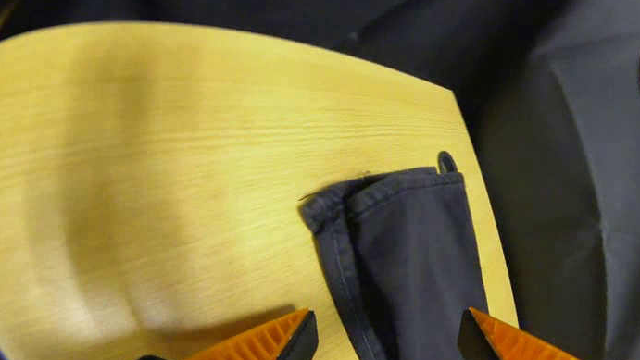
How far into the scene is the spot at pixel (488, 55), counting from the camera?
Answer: 17.1 inches
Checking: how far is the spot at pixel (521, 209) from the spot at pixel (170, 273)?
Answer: 20.3 inches
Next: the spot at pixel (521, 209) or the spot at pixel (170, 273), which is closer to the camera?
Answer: the spot at pixel (170, 273)
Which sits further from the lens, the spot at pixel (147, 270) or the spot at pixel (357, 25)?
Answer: the spot at pixel (357, 25)
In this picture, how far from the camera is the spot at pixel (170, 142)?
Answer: 8.4 inches
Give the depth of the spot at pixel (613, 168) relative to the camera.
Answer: 11.4 inches
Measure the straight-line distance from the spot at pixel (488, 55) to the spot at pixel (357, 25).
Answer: 11.6 inches
